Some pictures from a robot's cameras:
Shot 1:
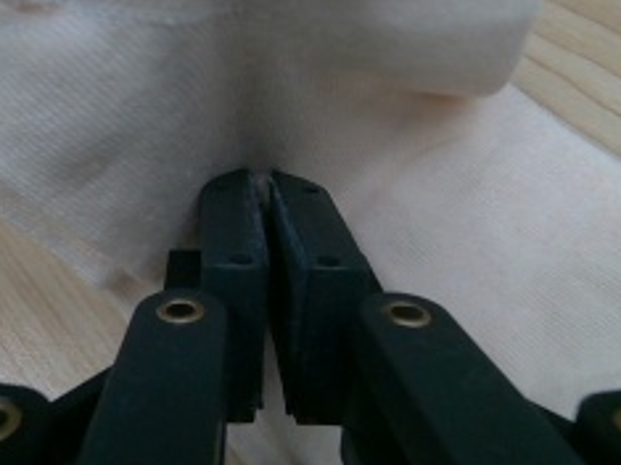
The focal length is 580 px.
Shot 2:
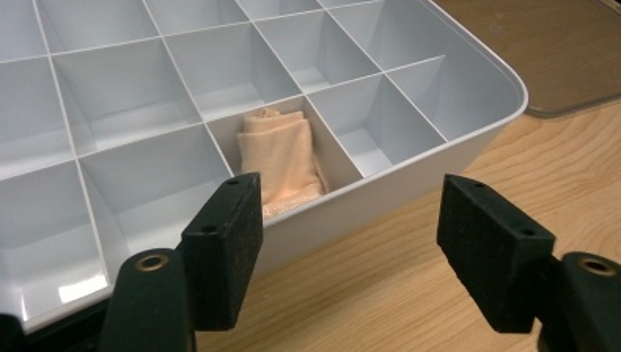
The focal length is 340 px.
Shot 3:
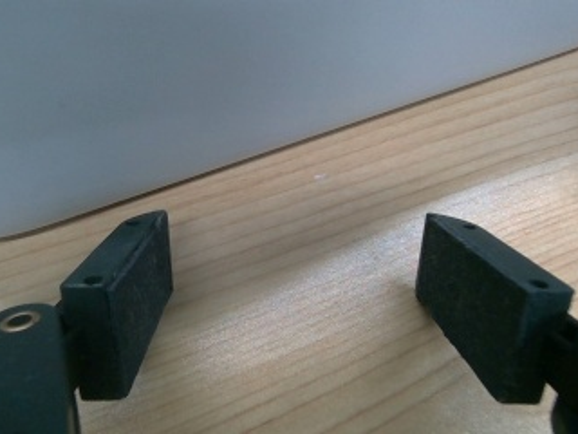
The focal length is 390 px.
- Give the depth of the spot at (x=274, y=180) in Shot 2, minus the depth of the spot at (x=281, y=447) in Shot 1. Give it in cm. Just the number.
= 10
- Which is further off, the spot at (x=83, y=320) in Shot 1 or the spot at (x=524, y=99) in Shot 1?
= spot at (x=524, y=99) in Shot 1
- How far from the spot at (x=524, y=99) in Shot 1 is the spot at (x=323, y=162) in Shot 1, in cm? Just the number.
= 6
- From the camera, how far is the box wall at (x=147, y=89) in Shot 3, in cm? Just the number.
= 8
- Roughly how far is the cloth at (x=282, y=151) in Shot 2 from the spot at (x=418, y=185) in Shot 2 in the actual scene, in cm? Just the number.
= 9
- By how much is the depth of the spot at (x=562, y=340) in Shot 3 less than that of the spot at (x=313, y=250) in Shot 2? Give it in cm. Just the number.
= 15
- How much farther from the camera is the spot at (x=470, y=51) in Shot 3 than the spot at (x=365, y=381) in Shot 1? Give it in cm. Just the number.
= 5
